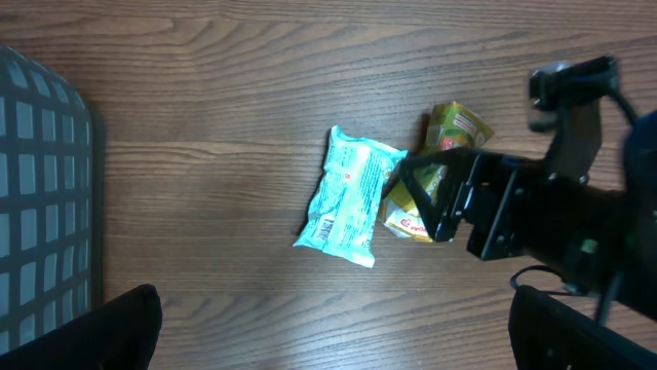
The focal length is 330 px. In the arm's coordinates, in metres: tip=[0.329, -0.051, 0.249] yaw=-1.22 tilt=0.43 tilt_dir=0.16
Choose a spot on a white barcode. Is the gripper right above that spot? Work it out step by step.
White barcode: pixel (326, 225)
Where the gripper would land: (307, 211)
Error right in the picture ~ 0.019 m
Error up in the picture ~ -0.012 m
Picture right, in the arm's axes = (cos(yaw), sin(yaw)) = (cos(-1.22), sin(-1.22)) = (0.344, -0.939)
Picture up, in the arm's axes = (-sin(yaw), cos(yaw)) = (0.939, 0.344)
Move = error right * picture right + error up * picture up = 0.019 * (0.344, -0.939) + (-0.012) * (0.939, 0.344) = (-0.005, -0.022) m
New position = tip + move = (0.329, -0.051) + (-0.005, -0.022) = (0.324, -0.073) m
Distance to move = sqrt((-0.005)**2 + (-0.022)**2) = 0.023 m
Lined up (within 0.02 m)? 0.023 >= 0.02, so no
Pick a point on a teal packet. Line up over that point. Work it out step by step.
Teal packet: pixel (361, 162)
Where the gripper would land: (307, 211)
Error right in the picture ~ 0.052 m
Error up in the picture ~ 0.049 m
Picture right, in the arm's axes = (cos(yaw), sin(yaw)) = (cos(-1.22), sin(-1.22)) = (0.344, -0.939)
Picture up, in the arm's axes = (-sin(yaw), cos(yaw)) = (0.939, 0.344)
Move = error right * picture right + error up * picture up = 0.052 * (0.344, -0.939) + 0.049 * (0.939, 0.344) = (0.064, -0.032) m
New position = tip + move = (0.329, -0.051) + (0.064, -0.032) = (0.393, -0.083) m
Distance to move = sqrt(0.064**2 + (-0.032)**2) = 0.072 m
Lined up before moving (within 0.02 m)? 0.072 >= 0.02, so no
